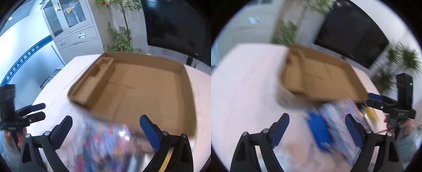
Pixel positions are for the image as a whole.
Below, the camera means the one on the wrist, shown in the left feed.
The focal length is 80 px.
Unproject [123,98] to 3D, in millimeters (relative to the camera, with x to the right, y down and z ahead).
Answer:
(70, 27, 315)

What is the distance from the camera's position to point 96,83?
32.1cm

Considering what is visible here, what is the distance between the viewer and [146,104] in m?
0.275

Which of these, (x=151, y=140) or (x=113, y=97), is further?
(x=113, y=97)

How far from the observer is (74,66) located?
61.3 centimetres

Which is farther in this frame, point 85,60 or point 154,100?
point 85,60

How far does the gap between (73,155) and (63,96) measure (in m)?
0.320

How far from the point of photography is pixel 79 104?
295 millimetres

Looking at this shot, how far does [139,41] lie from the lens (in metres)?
0.804

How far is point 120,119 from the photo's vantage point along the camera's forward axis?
0.865 ft

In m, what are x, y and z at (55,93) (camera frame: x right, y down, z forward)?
(-0.329, 0.009, 0.452)

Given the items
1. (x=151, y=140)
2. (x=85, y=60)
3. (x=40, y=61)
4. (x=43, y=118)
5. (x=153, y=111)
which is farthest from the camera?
(x=40, y=61)

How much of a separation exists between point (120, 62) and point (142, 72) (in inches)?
5.73

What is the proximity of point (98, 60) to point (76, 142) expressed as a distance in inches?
15.74

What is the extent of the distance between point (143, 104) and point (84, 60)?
58.6 cm

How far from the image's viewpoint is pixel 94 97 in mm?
317

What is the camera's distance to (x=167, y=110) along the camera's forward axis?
0.236 metres

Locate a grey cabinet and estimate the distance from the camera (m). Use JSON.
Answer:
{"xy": [74, 29], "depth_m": 0.642}
